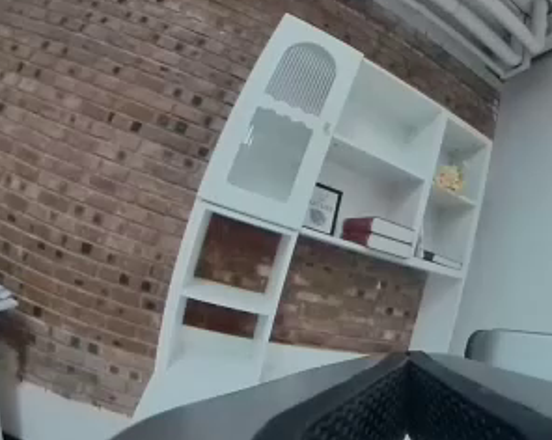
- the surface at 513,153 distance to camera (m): 1.141
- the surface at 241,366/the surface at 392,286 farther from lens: surface at 392,286
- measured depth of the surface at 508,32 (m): 1.092
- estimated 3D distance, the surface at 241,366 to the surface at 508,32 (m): 2.199
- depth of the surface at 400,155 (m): 1.159
